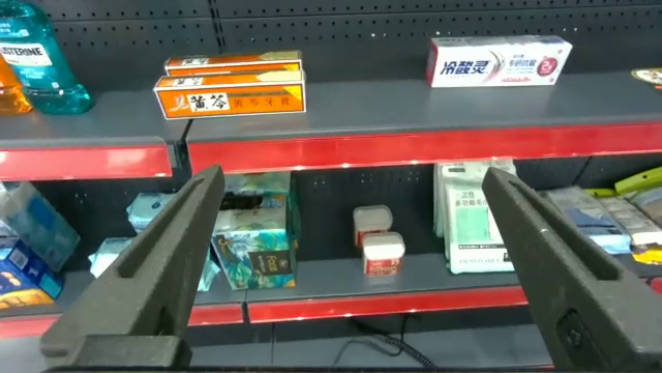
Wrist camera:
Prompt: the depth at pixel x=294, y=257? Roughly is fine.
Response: 71 cm

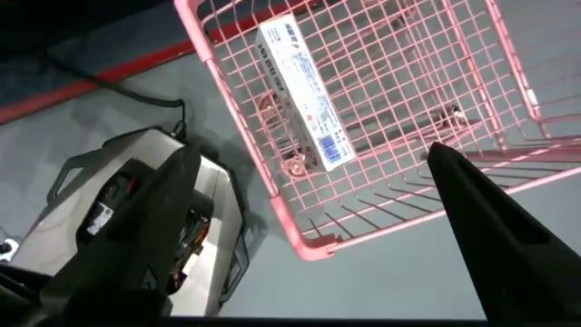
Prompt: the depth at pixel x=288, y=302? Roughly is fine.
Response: 107 cm

